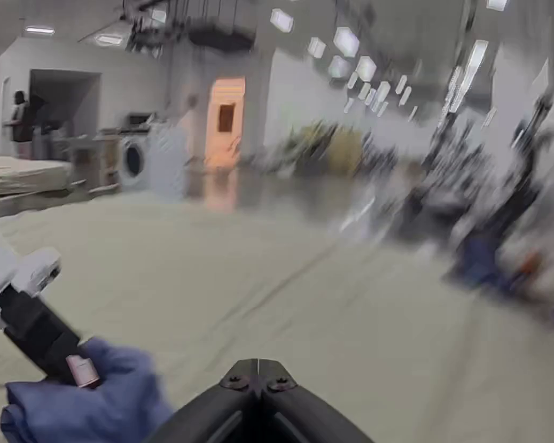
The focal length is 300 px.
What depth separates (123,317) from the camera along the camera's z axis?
1.489 ft

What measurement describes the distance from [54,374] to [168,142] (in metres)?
3.161

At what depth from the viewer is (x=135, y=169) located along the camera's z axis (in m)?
3.059

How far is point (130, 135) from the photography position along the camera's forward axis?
2.953 metres

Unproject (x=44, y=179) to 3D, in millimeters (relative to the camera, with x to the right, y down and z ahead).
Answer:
(-1459, -289, 1535)

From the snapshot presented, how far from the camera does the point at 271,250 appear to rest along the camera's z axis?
34.00 inches

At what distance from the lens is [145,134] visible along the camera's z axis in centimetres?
288.1

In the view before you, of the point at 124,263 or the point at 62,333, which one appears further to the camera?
the point at 124,263

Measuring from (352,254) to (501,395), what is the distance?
23.70 inches

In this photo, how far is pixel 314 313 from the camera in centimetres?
55.6

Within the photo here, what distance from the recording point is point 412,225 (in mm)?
3832

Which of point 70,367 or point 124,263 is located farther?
point 124,263

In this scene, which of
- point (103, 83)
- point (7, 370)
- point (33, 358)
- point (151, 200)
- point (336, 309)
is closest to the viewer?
point (33, 358)

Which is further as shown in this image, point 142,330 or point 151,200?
point 151,200

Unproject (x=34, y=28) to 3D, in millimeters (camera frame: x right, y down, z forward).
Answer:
(-5093, -4302, 4275)

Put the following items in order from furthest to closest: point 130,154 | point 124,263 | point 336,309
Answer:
point 130,154 → point 124,263 → point 336,309

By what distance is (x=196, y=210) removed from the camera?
1.205 metres

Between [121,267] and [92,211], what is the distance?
58.3 cm

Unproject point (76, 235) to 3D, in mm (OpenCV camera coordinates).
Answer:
(-597, 37, 778)

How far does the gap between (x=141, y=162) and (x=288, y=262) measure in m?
2.749

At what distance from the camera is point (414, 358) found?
442 millimetres

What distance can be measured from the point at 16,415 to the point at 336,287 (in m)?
0.632

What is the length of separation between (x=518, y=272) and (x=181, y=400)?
2.940 ft
